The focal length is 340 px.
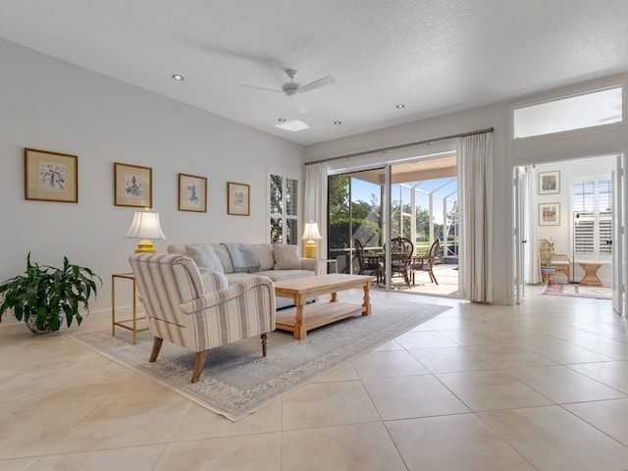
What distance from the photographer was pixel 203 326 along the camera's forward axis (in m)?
2.32

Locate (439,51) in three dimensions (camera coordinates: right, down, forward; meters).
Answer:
(1.29, -1.89, 3.54)

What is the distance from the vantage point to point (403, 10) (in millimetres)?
2902

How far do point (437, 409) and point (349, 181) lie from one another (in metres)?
5.47

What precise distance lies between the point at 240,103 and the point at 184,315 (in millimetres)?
3587

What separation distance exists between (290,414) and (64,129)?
3.91 m

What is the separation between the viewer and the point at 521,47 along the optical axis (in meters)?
3.46

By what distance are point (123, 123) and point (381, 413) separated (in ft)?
14.3

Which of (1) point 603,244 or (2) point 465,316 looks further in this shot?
(1) point 603,244

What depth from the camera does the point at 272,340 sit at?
3.30 meters

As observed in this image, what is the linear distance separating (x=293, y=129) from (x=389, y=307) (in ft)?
9.51

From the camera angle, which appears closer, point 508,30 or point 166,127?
point 508,30

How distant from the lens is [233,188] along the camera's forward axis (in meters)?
5.69

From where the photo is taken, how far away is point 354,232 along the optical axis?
23.0 ft

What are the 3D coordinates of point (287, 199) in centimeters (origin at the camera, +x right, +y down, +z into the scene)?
(-54, -71, 683)

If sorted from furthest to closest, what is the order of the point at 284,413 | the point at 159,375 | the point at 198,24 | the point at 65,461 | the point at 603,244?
1. the point at 603,244
2. the point at 198,24
3. the point at 159,375
4. the point at 284,413
5. the point at 65,461

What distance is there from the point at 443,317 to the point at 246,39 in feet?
12.2

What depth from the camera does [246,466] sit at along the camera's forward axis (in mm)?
1456

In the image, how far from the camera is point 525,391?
2152 mm

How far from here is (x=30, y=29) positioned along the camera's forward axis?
3215 millimetres

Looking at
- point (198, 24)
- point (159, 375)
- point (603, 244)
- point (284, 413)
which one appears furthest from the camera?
point (603, 244)

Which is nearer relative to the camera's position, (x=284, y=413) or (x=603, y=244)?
(x=284, y=413)

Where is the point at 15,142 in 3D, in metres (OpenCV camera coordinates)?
(-3.03, -0.94, 3.48)
